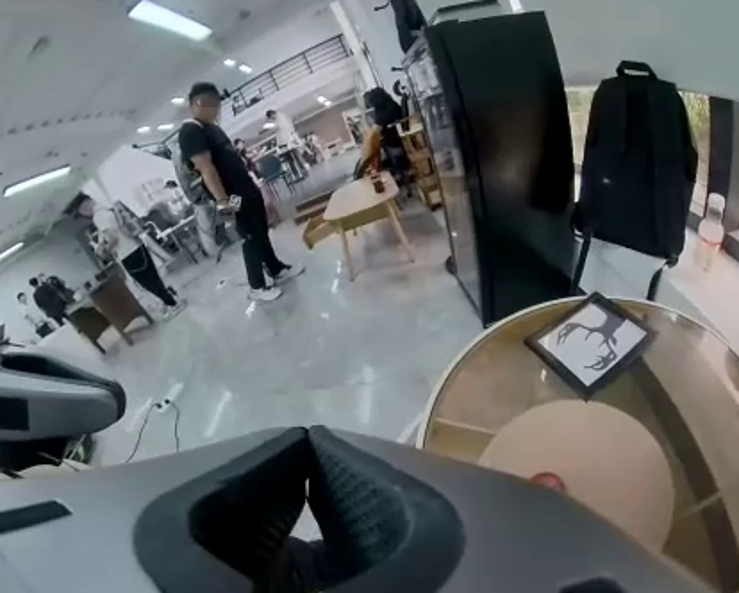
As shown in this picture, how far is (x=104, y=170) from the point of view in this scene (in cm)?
281.0

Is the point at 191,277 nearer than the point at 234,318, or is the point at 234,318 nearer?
the point at 234,318

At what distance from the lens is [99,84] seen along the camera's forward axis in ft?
5.343

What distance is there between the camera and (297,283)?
2.081m

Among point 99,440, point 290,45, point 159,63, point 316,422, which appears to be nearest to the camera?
point 316,422

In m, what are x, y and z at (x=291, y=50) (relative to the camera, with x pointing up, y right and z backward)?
(3.434, -0.890, -2.895)

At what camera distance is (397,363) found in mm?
1154

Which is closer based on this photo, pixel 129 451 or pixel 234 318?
pixel 129 451

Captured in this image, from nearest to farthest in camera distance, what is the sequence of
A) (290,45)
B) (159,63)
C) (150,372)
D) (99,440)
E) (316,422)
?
(316,422) < (99,440) < (150,372) < (159,63) < (290,45)

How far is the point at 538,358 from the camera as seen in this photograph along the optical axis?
46.8 centimetres

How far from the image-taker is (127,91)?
6.949 ft

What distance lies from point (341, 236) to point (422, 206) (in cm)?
115.6

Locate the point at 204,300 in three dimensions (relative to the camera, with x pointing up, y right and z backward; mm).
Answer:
(-47, -1713, -2477)

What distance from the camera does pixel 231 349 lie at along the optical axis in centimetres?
162.1

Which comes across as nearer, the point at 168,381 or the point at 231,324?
the point at 168,381

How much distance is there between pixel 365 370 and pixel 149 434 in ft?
4.434

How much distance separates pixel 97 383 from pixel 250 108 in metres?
4.476

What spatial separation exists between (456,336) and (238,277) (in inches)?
92.37

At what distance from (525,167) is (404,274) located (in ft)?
3.191

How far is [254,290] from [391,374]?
1.452 metres

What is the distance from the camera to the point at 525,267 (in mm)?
1005

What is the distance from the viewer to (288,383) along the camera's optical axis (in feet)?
4.085

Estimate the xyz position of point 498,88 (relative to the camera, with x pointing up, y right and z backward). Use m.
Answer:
(0.595, 0.405, -0.674)
